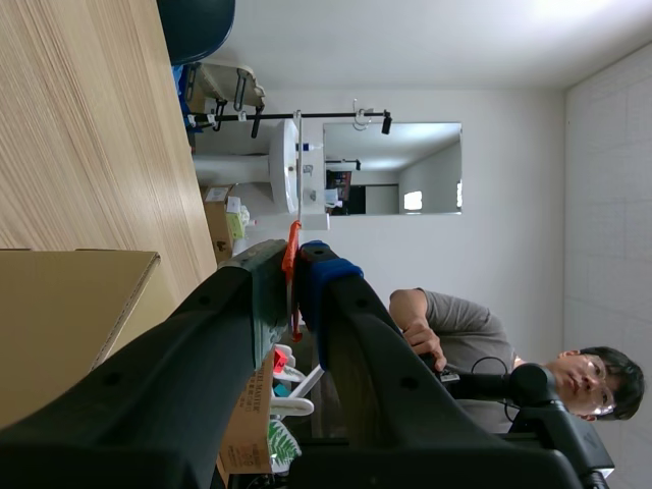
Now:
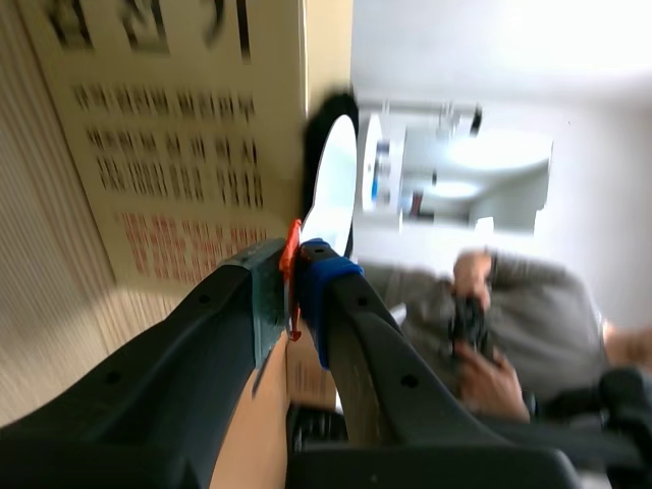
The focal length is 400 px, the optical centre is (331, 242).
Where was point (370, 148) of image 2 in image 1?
[289, 150]
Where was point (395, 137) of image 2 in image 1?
[313, 137]
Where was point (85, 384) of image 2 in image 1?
on the gripper
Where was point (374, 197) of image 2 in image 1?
[299, 195]
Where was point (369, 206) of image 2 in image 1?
[295, 206]
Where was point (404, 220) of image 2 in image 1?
[332, 216]
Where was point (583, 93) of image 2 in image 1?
[483, 76]
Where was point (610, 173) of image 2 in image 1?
[515, 148]
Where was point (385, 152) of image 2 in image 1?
[305, 151]
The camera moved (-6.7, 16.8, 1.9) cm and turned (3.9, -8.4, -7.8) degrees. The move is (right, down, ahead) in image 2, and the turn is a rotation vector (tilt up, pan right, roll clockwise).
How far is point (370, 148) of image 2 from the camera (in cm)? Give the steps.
Match in image 1: (289, 150)
Lens distortion: small
With the camera's turn undone = (289, 150) rotated by (-3.9, 8.4, 7.8) degrees = (359, 178)
Parallax in y = 178 - 148 = 30 px
Pixels from centre = 178 - 242 = -64 px
Depth = (focal length * move down - pixels from centre * move ahead) / parallax = (400 * 16.8 - (-64) * 1.9) / 30 = (6720 - (-121.6)) / 30 = 6841.6 / 30 = 228.1 cm
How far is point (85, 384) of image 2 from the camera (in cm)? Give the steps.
Match in image 1: it moves with the camera, so can't triangulate
Depth by eye: about 5.9 cm
